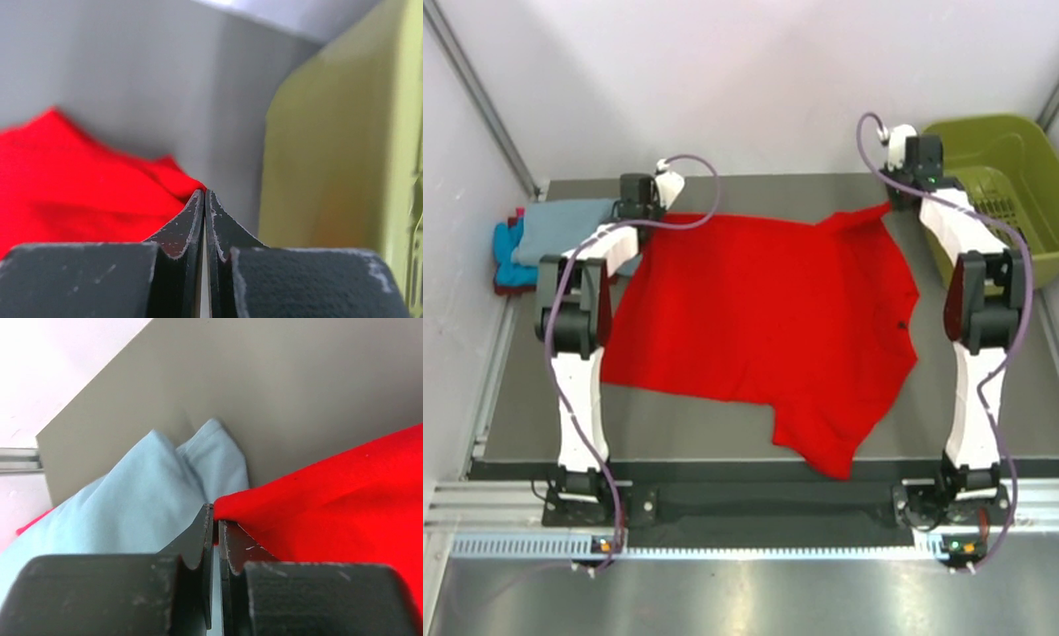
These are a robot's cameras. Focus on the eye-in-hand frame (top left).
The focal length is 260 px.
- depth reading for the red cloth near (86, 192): 17.6 cm.
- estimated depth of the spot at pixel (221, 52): 23.9 cm.
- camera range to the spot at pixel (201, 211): 11.0 cm.
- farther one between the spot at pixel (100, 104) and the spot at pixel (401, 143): The spot at pixel (100, 104).
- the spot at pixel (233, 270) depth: 3.3 cm.
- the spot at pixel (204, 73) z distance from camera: 23.6 cm.
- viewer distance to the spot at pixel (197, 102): 23.5 cm.
